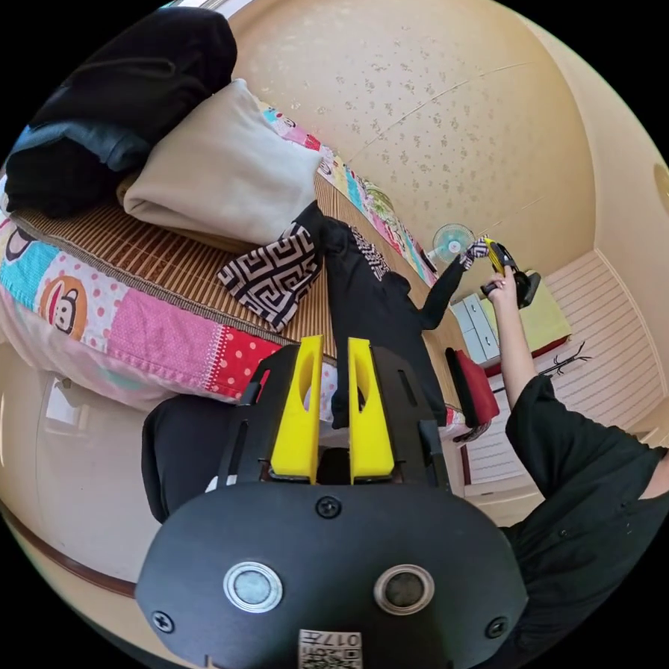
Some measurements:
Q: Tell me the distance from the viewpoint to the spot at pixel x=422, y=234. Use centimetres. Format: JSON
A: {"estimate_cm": 185.9}
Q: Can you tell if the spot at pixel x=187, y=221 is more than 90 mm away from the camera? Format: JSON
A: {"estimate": true}
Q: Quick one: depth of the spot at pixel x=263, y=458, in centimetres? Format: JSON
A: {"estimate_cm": 6.1}
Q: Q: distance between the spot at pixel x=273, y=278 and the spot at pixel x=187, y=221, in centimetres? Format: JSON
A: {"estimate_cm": 15.2}
